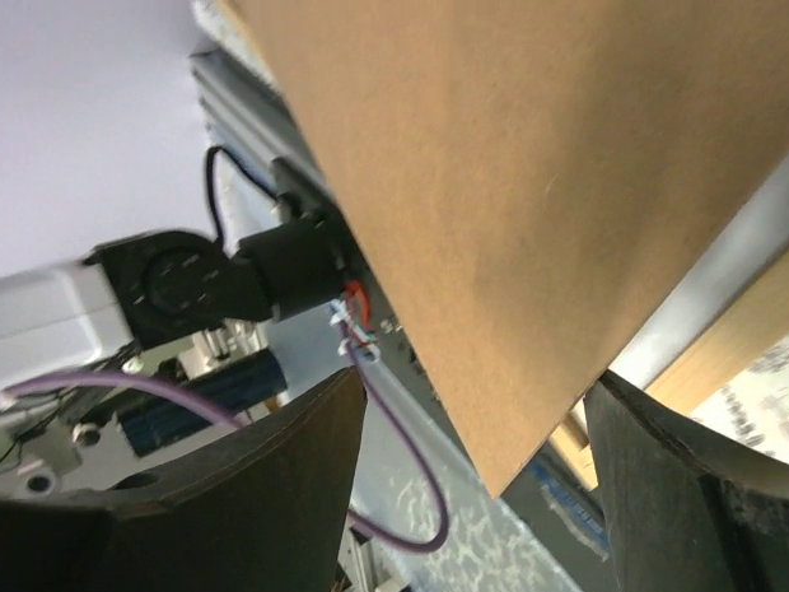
The estimated depth of the brown backing sheet at (547,139) from the camera is 5.8 in.
Centering the tool tip on the brown backing sheet at (547,139) calls for a sideways translation of 0.8 in right.
